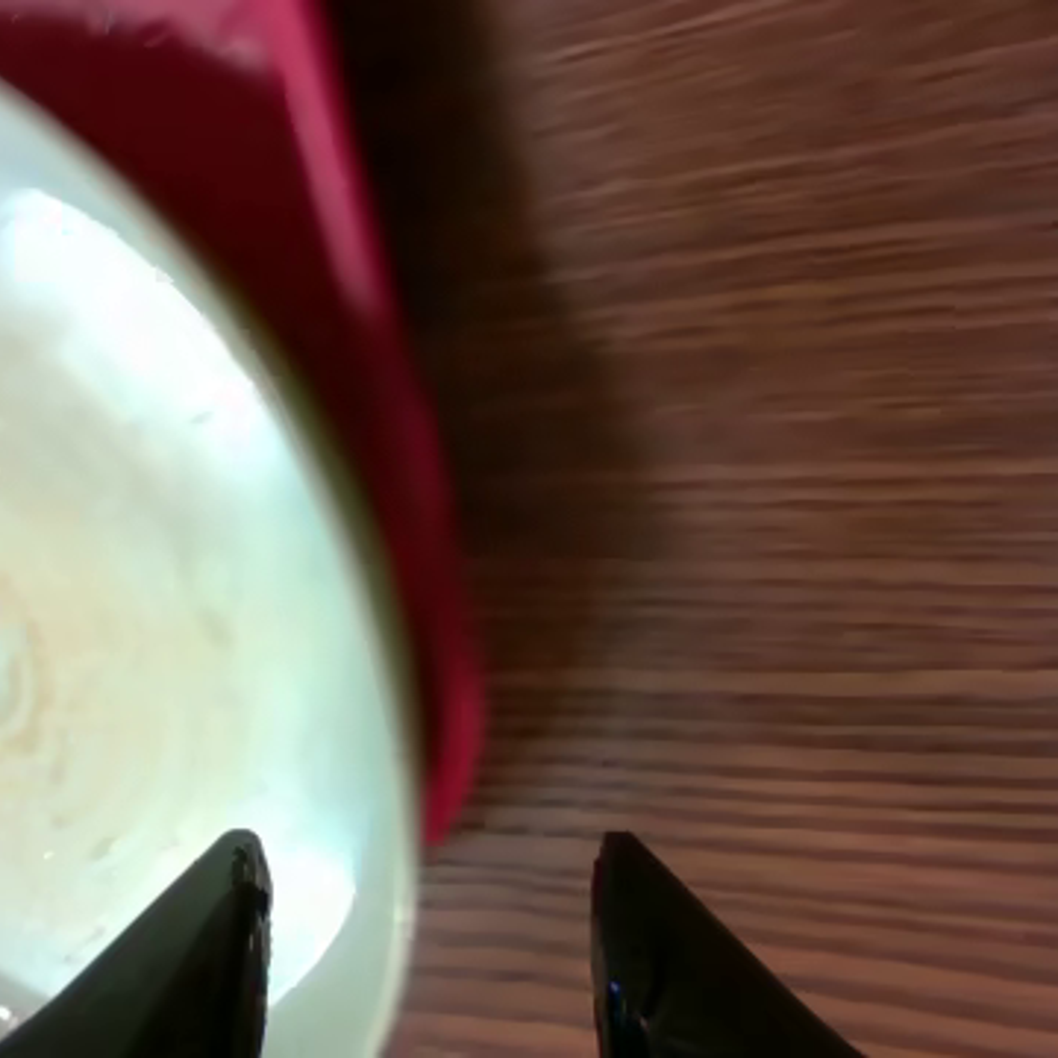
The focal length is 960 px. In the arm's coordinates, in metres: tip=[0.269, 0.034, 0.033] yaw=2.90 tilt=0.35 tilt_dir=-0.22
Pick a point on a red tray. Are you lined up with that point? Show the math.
Red tray: pixel (192, 83)
Where the gripper would land: (535, 661)
Offset right in the picture ≈ -0.039 m
Offset up in the picture ≈ 0.072 m
Picture right, in the arm's axes = (cos(yaw), sin(yaw)) = (cos(2.90), sin(2.90)) = (-0.971, 0.239)
Picture up, in the arm's axes = (-sin(yaw), cos(yaw)) = (-0.239, -0.971)
Move = offset right × picture right + offset up × picture up = -0.039 × (-0.971, 0.239) + 0.072 × (-0.239, -0.971) = (0.021, -0.079) m
Goal = tip + move = (0.269, 0.034) + (0.021, -0.079) = (0.290, -0.045) m
Length of the move = √(0.021² + (-0.079)²) = 0.082 m
Lined up (within 0.02 m)? 0.082 ≥ 0.02, so no
